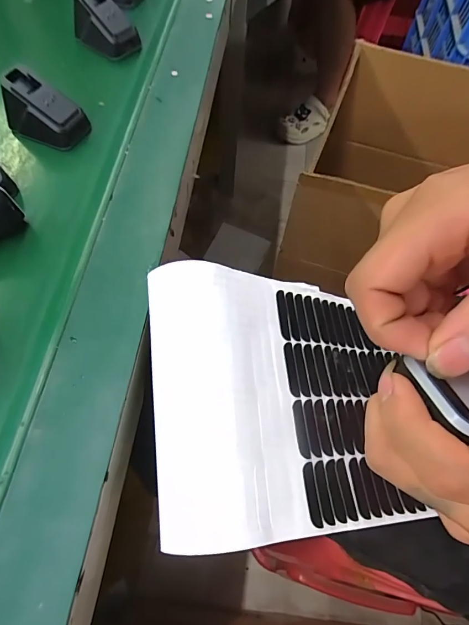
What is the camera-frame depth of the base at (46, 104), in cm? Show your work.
Opposite edges: (1, 79), (87, 137)
Physical size across the view ≈ 9.1 cm
Size in the image = √((87 - 1)² + (137 - 79)²) = 104 px
Focal length ≈ 370 px
Depth = focal length · physical size / size in the image = 370 · 9.1 / 104 = 32.4 cm
